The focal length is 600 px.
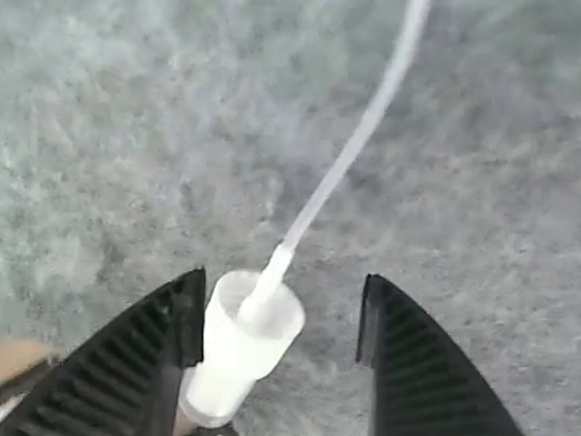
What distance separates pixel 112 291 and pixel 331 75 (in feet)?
0.268

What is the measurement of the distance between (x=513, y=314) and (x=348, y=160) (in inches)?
2.51

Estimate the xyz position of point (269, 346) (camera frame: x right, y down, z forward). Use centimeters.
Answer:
(-0.5, 3.1, 14.7)

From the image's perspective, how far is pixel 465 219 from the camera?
0.487 ft

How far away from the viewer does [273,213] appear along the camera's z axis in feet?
0.485

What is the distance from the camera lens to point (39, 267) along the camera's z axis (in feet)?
0.513

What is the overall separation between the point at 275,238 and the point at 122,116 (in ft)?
0.156

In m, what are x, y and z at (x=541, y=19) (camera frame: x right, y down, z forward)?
(0.053, -0.042, 0.127)

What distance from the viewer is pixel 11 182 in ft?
0.473

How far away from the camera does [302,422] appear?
0.599ft

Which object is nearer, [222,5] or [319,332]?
[222,5]

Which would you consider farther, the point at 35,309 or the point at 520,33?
the point at 35,309

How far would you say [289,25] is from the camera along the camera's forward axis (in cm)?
12.7

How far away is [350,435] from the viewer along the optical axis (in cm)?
18.6

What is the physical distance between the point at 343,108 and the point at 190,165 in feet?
0.126

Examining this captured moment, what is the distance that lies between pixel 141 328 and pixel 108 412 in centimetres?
2.1

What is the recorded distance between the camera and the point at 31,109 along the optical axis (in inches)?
5.31

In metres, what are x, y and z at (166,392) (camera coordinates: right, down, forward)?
(-0.022, 0.031, 0.106)

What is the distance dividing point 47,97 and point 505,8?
0.102m

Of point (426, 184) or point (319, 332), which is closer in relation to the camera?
point (426, 184)

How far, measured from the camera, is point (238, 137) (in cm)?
13.8
